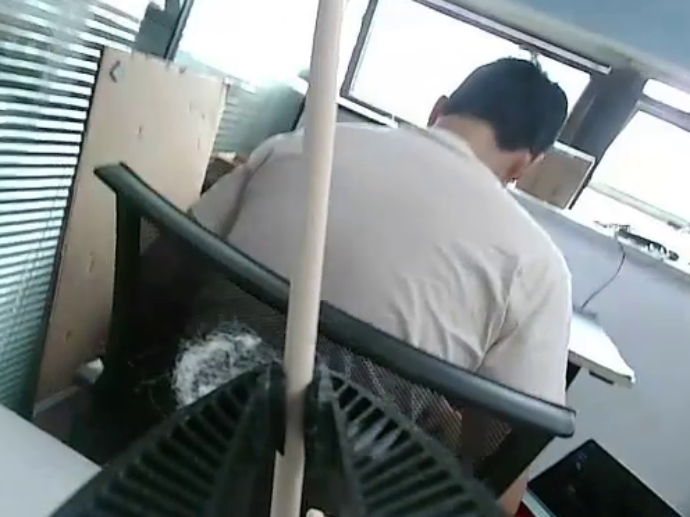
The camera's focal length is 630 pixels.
> If I'm looking through this camera, how far away is the wooden chopstick at (316, 195)?
Its depth is about 5.3 in.
> If I'm looking through this camera, how far away is the spot at (661, 196)?
Its depth is about 78.6 in.
> If I'm looking through this camera, how far away is the spot at (636, 337)?
Its depth is about 73.5 in.
> If I'm looking through this camera, how far away is the spot at (43, 167)?
Its depth is about 40.0 in.
